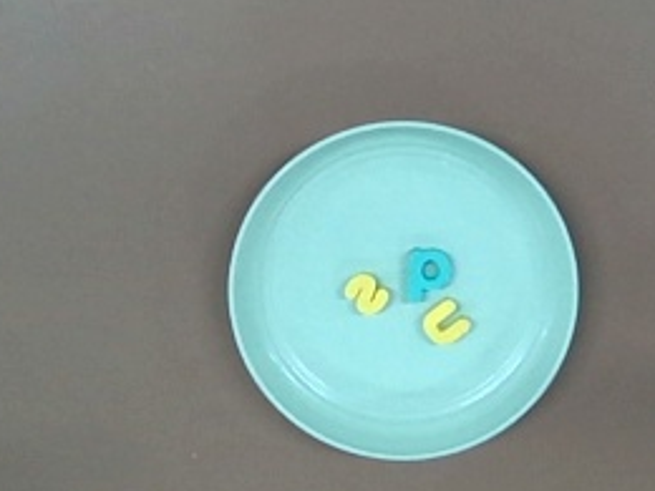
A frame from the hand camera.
How wide does the green plate measure in inches?
7.9 in wide.

distance camera the green plate
Give it in inches.
It's about 22.9 in away.

